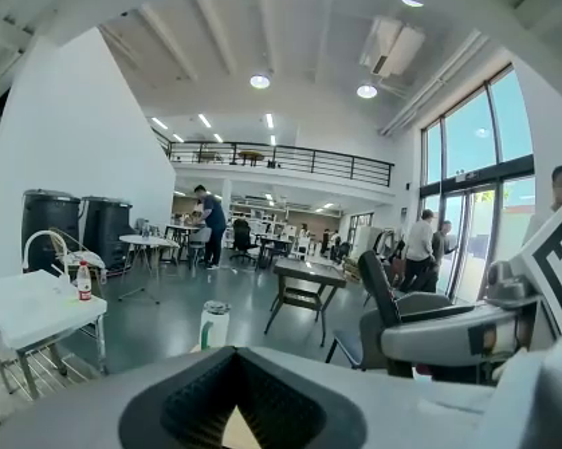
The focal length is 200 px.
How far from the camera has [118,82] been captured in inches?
87.10

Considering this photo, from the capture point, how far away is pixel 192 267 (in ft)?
10.793

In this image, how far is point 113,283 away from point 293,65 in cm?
678.9

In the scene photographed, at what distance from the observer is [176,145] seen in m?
6.222

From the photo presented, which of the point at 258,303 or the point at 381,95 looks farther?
the point at 381,95

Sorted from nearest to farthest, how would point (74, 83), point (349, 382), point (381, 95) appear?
point (349, 382) < point (74, 83) < point (381, 95)

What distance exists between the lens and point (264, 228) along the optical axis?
5602 millimetres

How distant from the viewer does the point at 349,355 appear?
2.918 ft

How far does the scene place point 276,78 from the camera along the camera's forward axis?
225.80 inches

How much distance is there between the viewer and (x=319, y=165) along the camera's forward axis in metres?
6.451

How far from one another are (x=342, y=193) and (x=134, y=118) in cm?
565.6

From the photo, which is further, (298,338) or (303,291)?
(303,291)

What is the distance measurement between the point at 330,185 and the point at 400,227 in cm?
231.4

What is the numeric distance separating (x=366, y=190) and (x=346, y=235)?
1613mm

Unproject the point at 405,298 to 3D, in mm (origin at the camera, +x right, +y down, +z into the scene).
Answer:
(498, 271, 736)

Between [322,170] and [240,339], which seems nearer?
[240,339]

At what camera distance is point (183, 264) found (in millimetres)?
3387

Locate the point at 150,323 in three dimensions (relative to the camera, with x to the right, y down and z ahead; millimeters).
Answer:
(-1077, 845, 1354)

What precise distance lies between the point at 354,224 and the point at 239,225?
4007 mm

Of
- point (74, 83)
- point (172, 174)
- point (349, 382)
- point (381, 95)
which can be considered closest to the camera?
point (349, 382)

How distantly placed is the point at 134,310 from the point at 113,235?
3.820ft

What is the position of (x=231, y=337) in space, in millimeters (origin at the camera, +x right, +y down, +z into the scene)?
(-394, 968, 1538)

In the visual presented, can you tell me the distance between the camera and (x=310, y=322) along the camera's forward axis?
216.4 cm
